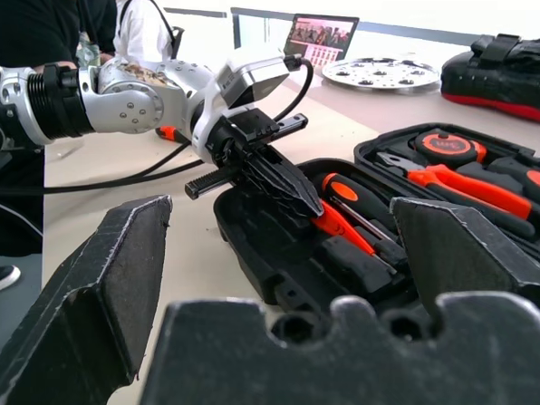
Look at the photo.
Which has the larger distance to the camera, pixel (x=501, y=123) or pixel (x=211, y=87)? pixel (x=501, y=123)
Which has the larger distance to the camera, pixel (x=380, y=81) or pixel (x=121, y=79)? pixel (x=380, y=81)
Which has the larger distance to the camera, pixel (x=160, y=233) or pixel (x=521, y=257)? pixel (x=160, y=233)
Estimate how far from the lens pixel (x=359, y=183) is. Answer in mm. about 303 mm
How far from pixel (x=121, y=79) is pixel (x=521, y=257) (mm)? about 297 mm
